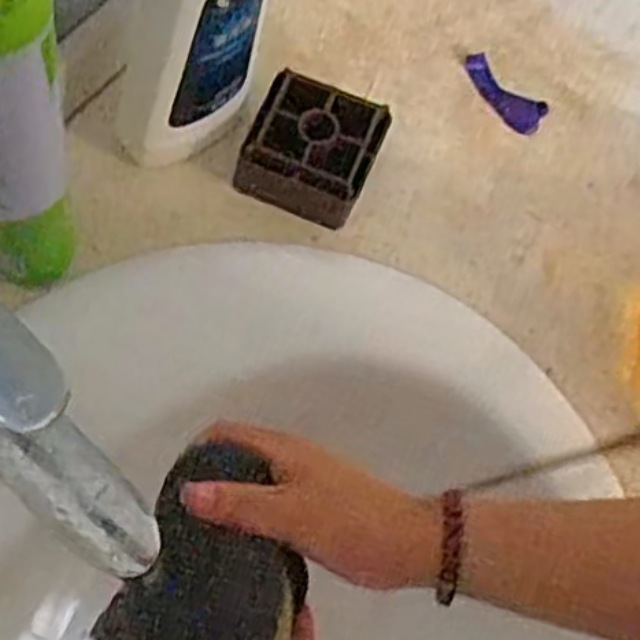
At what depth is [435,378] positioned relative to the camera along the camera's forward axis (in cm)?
55.1

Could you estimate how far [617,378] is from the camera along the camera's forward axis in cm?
56.4

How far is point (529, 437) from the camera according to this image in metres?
0.55

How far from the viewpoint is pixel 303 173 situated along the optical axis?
1.791ft

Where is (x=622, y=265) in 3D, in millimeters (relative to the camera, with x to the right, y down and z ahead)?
(188, -33, 608)

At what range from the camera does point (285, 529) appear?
1.333ft

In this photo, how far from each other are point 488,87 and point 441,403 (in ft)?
0.80

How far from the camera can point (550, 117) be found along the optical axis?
0.66 meters

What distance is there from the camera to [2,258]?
1.643ft

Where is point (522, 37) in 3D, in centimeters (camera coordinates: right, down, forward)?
(13.8, -20.0, 67.6)

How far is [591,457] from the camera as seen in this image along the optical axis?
54.8 cm

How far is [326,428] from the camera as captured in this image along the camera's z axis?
538 mm

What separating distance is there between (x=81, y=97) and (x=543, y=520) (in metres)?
0.37

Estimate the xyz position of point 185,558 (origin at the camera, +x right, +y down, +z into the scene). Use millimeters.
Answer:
(-62, 111, 387)
